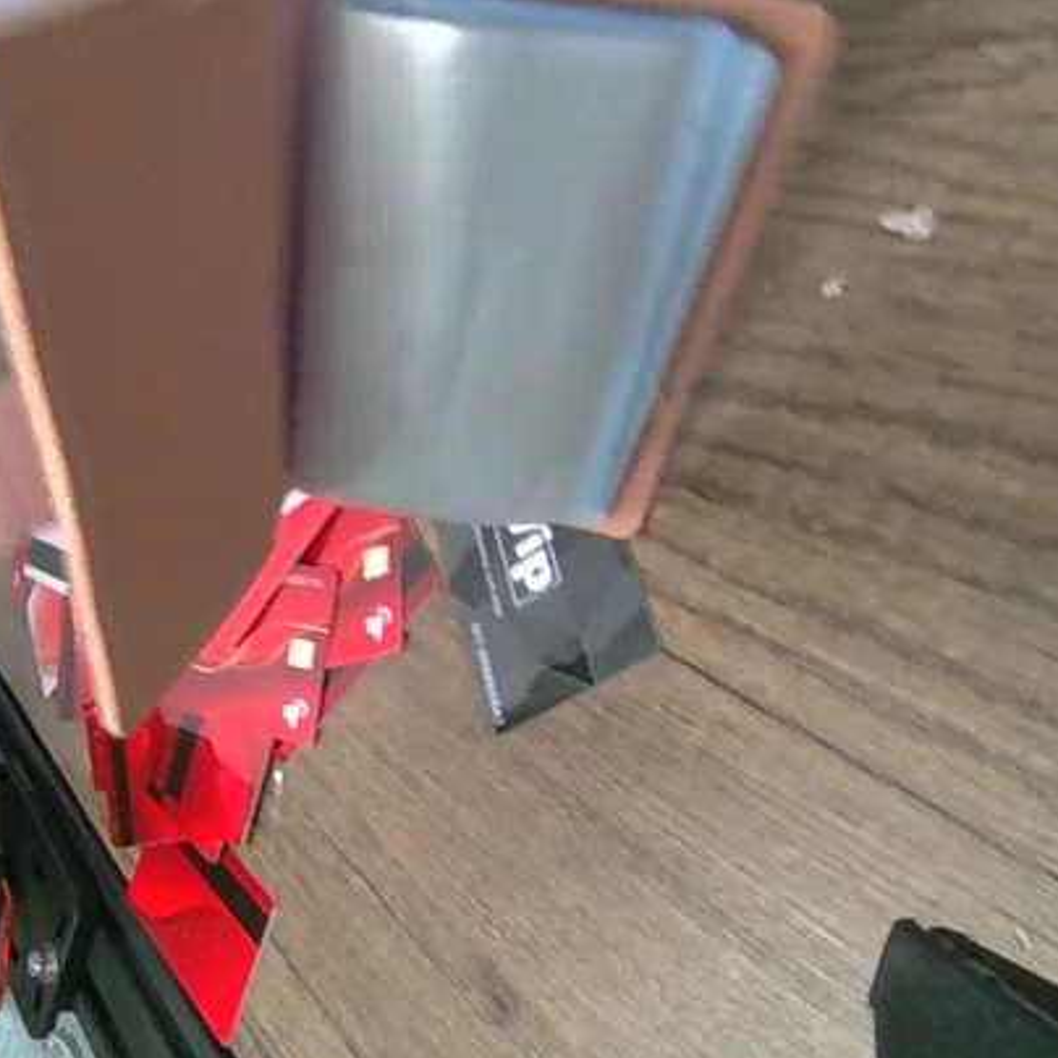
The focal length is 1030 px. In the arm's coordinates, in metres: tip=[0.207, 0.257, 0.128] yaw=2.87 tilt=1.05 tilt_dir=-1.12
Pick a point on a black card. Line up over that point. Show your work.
Black card: at (553, 598)
Going straight down, the gripper lands at: (934, 954)
Gap right in the image ≈ -0.076 m
Gap up in the image ≈ 0.078 m
Image right, in the arm's axes = (cos(yaw), sin(yaw)) = (cos(2.87), sin(2.87)) = (-0.963, 0.268)
Image up, in the arm's axes = (-sin(yaw), cos(yaw)) = (-0.268, -0.963)
Move = gap right × image right + gap up × image up = -0.076 × (-0.963, 0.268) + 0.078 × (-0.268, -0.963) = (0.052, -0.095) m
New position = tip + move = (0.207, 0.257) + (0.052, -0.095) = (0.259, 0.162) m
Length of the move = √(0.052² + (-0.095)²) = 0.108 m
Lined up already (within 0.02 m)? 0.108 ≥ 0.02, so no
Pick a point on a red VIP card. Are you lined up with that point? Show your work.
Red VIP card: at (205, 912)
Going straight down, the gripper lands at: (934, 954)
Gap right in the image ≈ -0.233 m
Gap up in the image ≈ 0.006 m
Image right, in the arm's axes = (cos(yaw), sin(yaw)) = (cos(2.87), sin(2.87)) = (-0.963, 0.268)
Image up, in the arm's axes = (-sin(yaw), cos(yaw)) = (-0.268, -0.963)
Move = gap right × image right + gap up × image up = -0.233 × (-0.963, 0.268) + 0.006 × (-0.268, -0.963) = (0.223, -0.068) m
New position = tip + move = (0.207, 0.257) + (0.223, -0.068) = (0.430, 0.189) m
Length of the move = √(0.223² + (-0.068)²) = 0.233 m
Lined up (within 0.02 m)? 0.233 ≥ 0.02, so no
